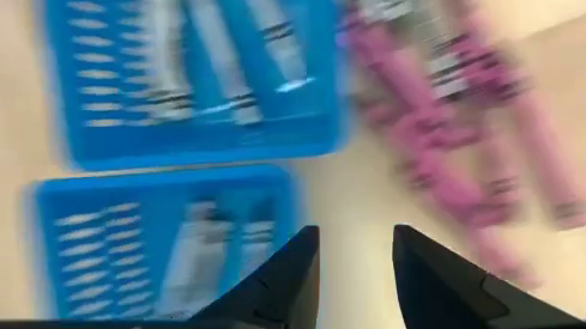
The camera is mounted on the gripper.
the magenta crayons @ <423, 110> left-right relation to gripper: right
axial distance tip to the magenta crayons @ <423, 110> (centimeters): 8.3
